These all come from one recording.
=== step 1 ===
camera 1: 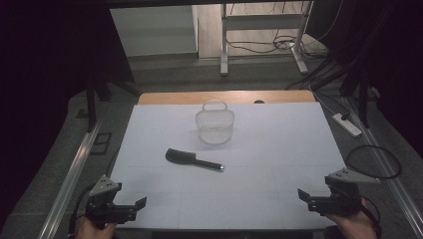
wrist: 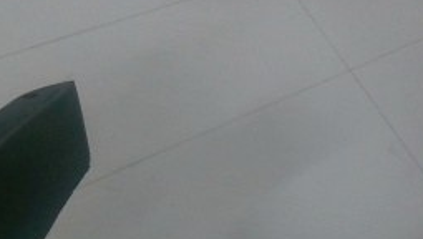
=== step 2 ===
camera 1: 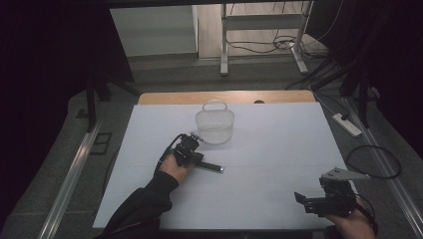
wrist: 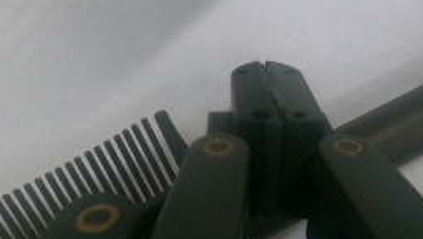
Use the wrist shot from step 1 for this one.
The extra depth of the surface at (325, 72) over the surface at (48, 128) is 150 millimeters.
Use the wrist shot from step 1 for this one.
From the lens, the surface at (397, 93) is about 223 millimeters away.
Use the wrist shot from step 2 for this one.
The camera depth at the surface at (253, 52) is 117 millimeters.
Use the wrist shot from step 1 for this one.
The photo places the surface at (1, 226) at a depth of 64 millimeters.
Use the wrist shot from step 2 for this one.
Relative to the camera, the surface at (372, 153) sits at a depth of 75 millimeters.
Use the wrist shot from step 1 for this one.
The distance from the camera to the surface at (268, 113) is 212 millimeters.
